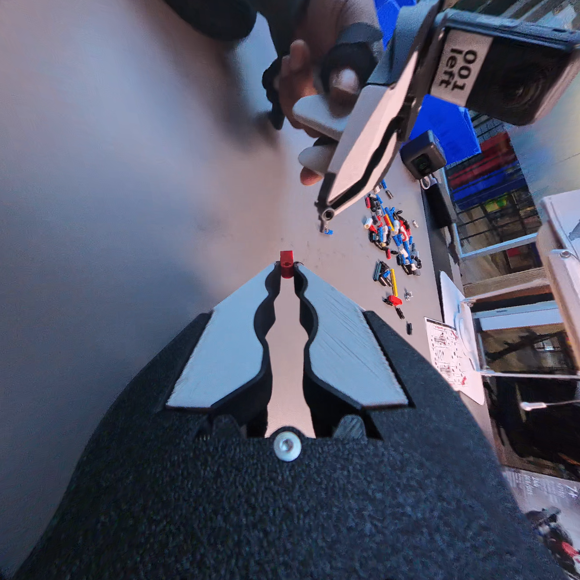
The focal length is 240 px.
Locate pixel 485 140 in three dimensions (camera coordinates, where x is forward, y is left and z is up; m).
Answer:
(4.293, -3.446, 2.646)

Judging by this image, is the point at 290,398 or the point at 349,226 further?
the point at 349,226

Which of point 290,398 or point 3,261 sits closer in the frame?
point 3,261

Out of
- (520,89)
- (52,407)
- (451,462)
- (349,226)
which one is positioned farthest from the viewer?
(349,226)

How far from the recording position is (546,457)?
1.597m

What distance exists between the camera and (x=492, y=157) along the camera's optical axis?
411.3 cm

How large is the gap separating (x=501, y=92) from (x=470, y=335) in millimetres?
448

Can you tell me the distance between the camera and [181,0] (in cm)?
18.7

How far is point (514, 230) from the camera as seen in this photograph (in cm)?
382.9

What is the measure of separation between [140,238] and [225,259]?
0.166ft

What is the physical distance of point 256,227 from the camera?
19.3 centimetres

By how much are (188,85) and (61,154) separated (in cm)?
11.4

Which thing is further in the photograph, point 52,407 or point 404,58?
point 404,58

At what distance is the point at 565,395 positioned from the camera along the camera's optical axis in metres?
1.683

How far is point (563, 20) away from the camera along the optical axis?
3.711 metres

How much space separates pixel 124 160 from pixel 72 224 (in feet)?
0.161

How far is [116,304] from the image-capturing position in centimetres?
11.9

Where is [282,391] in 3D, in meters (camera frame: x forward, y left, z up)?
(0.171, 0.005, -0.071)

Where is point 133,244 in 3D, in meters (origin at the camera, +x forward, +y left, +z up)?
(0.131, 0.084, 0.024)

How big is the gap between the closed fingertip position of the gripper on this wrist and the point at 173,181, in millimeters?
92

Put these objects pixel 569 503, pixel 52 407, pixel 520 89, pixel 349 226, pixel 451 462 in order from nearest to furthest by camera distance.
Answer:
pixel 451 462 < pixel 52 407 < pixel 520 89 < pixel 349 226 < pixel 569 503

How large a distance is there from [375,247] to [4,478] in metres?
0.342

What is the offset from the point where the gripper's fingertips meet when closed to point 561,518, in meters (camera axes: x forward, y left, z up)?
(0.157, -0.346, -0.305)

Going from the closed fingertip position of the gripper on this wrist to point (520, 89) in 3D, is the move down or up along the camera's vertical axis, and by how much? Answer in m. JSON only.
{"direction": "up", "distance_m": 0.115}

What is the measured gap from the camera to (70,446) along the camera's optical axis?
0.320 feet

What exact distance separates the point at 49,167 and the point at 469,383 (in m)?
0.579

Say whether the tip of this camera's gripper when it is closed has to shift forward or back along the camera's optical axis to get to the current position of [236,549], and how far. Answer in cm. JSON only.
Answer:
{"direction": "back", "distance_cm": 11.4}
